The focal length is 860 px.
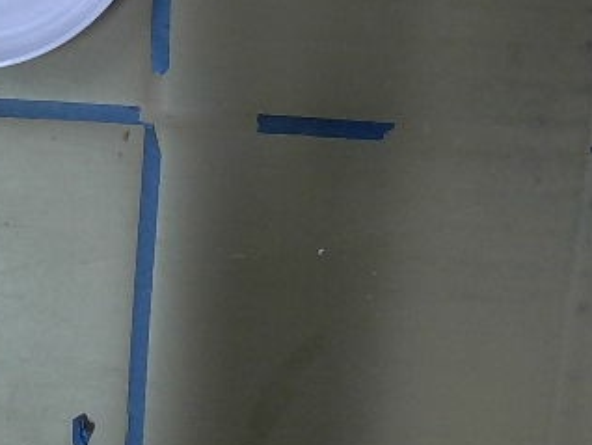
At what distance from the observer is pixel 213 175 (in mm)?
469

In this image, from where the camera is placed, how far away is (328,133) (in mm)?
471

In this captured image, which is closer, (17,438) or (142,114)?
(142,114)

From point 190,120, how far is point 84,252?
0.094 metres

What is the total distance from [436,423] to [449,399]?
0.016 metres

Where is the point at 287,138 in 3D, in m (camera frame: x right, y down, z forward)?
(-0.005, -0.046, 0.469)

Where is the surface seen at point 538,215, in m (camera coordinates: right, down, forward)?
(0.132, -0.005, 0.495)

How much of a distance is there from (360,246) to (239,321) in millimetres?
79

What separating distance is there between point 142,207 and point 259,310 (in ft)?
0.286

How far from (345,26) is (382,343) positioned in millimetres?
178

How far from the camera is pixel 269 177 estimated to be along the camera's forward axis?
473 millimetres

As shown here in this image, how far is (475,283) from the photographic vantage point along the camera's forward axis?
1.637 ft

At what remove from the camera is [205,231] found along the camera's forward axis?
0.475m

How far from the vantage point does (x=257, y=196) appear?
474 mm

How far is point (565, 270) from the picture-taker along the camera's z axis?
0.503 meters

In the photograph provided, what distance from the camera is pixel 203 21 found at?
1.479 feet

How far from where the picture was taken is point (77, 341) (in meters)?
0.480

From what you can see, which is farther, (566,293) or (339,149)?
(566,293)

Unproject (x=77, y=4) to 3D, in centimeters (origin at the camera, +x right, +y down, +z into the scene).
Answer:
(-11.3, -11.3, 43.1)

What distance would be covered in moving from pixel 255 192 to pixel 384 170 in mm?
71
